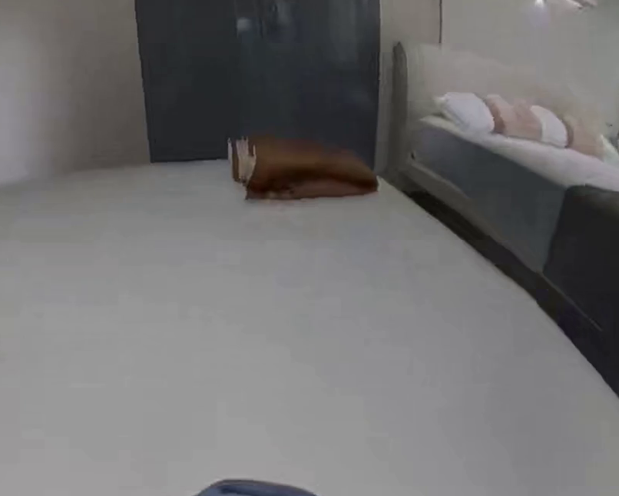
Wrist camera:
Distance of the point at (296, 307) relative to the point at (515, 353) in centimetres? No need to be exact. Say it as you would aloud.
Twenty-six centimetres
How far away does the point at (375, 460) sit from the point where this was shot in centimetres? No need to be exact. Say it as you would aloud.
Thirty-one centimetres
Which is the closer of the two, the point at (515, 353) or the point at (459, 33)?
The point at (515, 353)
